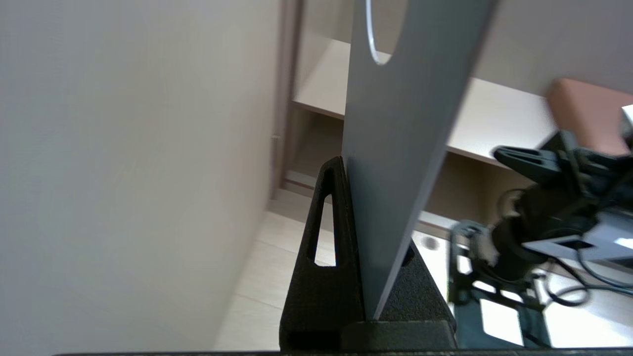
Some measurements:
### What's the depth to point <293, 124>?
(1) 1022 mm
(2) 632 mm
(1)

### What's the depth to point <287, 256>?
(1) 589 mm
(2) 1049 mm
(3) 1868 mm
(2)

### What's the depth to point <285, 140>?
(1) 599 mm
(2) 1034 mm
(2)

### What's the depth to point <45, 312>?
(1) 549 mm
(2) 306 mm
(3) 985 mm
(2)

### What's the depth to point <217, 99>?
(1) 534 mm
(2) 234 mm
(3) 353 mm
(1)

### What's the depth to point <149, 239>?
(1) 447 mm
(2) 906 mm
(1)

